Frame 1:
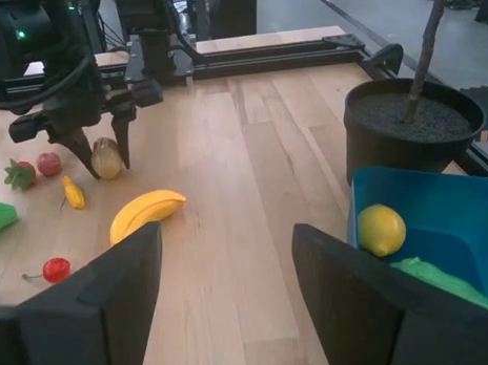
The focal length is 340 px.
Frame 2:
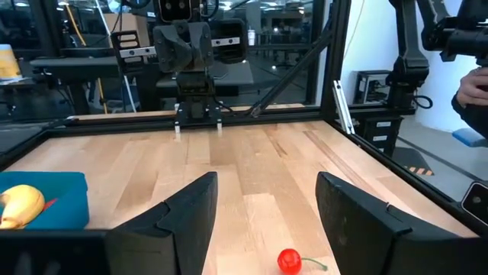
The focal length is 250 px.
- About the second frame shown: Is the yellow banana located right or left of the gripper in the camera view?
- Left.
